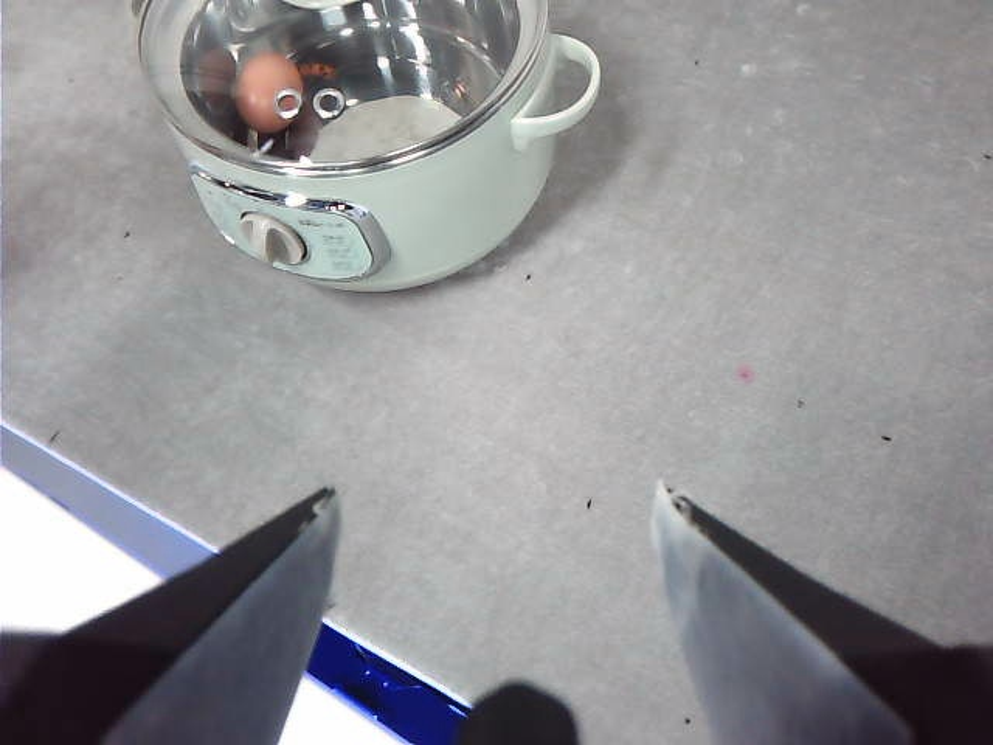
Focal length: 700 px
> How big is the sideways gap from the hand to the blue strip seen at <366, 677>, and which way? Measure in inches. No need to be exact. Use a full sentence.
The TCP must translate sideways to align with the blue strip seen at <366, 677>, by 3 in left.
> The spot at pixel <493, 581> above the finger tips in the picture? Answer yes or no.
No.
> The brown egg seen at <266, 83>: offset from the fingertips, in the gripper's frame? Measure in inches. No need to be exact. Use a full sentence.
The TCP reaches the brown egg seen at <266, 83> after a tool-frame translation of 6 in left, 3 in up and 15 in forward.
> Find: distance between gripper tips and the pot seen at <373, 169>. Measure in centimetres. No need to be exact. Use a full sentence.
Measured at the fingertips, my distance to the pot seen at <373, 169> is 28 cm.
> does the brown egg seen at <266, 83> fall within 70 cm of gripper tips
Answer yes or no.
yes
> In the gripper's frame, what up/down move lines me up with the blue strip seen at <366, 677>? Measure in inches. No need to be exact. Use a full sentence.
The gripper's vertical error to the blue strip seen at <366, 677>, expressed in its own frame, is 9 in down.
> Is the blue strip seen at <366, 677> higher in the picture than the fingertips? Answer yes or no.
No.
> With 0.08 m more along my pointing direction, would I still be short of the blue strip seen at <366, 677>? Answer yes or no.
yes
